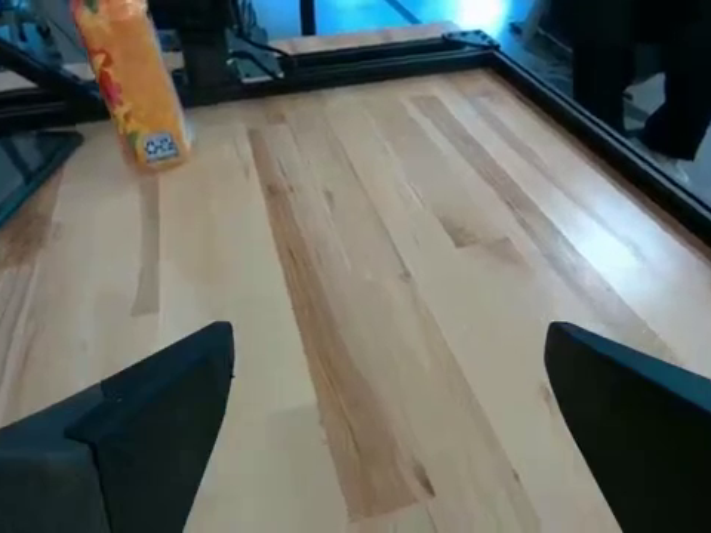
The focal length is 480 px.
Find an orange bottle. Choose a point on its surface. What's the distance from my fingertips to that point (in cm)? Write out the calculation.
Where the fingertips would meet: pixel (404, 349), depth: about 10.9 cm
Orange bottle: pixel (114, 24), depth: about 39.2 cm
Ahead = object depth - fingertip depth = 39.2 - 10.9 = 28.3 cm
Right of the fingertips: about -21.0 cm
Down from the fingertips: about -21.7 cm
Total distance = sqrt(ahead^2 + right^2 + down^2) = sqrt(28.3^2 + (-21.0)^2 + (-21.7)^2) = 41.4 cm
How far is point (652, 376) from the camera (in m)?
0.077
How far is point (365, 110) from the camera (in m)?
0.564
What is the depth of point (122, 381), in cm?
7.6
